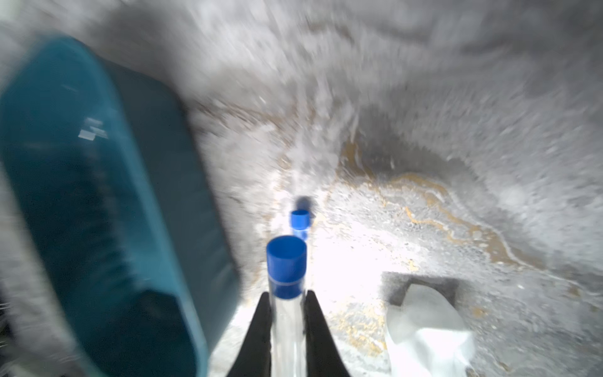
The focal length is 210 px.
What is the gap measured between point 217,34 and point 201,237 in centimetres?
14.5

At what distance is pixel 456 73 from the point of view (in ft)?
0.392

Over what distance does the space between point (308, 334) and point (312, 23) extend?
16.1 cm

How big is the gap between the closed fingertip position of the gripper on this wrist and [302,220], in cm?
6.9

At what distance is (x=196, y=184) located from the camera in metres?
0.170

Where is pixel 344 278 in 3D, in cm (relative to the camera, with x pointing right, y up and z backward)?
(4.0, -6.9, -16.5)

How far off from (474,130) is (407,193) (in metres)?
0.048

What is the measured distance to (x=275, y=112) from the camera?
157mm

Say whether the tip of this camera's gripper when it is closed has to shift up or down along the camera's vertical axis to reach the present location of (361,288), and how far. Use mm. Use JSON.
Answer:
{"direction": "down", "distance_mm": 24}

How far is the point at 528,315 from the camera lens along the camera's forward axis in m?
0.130

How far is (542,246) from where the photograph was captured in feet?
0.398

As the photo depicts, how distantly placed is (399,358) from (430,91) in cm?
15.3

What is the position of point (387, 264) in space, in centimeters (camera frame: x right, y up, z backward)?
(6.9, -5.4, -15.2)

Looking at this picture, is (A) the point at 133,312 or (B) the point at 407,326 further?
(A) the point at 133,312

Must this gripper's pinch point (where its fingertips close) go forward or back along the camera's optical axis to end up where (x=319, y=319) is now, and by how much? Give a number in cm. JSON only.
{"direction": "back", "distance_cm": 2.0}

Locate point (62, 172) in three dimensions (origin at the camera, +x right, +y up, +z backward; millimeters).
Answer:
(-219, 11, -201)

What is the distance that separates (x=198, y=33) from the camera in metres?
0.166

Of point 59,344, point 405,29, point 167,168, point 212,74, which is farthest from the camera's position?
point 59,344

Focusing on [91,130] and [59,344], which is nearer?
[91,130]

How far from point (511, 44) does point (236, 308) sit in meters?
0.252

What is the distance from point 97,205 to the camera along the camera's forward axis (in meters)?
0.222

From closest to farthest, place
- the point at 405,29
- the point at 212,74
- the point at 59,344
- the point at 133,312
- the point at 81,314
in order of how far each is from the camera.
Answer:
the point at 405,29
the point at 212,74
the point at 81,314
the point at 133,312
the point at 59,344

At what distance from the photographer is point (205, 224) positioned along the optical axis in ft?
0.556

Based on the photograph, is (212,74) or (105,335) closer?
(212,74)

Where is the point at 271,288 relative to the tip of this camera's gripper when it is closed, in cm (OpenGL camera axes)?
(-0.8, 1.4, 1.5)

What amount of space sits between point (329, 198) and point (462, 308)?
11.2cm

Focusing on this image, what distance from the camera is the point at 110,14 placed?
19.0 cm
